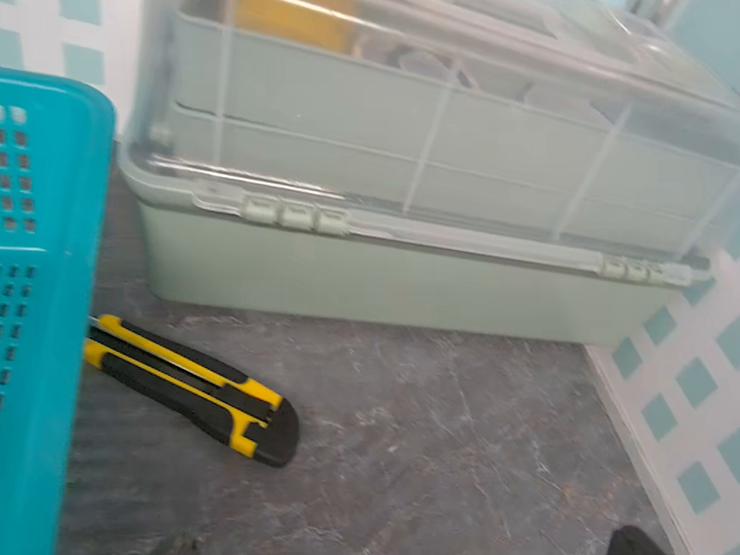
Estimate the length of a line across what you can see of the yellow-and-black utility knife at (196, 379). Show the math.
Physical size ≈ 3.6 cm
Opposite edges: (178, 411), (211, 356)
Size in pixels = √((211 - 178)² + (411 - 356)²) = 64 px
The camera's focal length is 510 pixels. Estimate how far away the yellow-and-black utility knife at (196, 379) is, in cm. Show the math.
Distance = focal length × physical size / size in pixels = 510 × 3.6 / 64 = 28.7 cm
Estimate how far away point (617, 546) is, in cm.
9.3
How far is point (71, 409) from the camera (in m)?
0.183
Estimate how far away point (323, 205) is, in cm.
29.9
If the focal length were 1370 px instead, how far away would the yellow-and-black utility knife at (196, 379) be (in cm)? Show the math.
Distance = focal length × physical size / size in pixels = 1370 × 3.6 / 64 = 77.1 cm
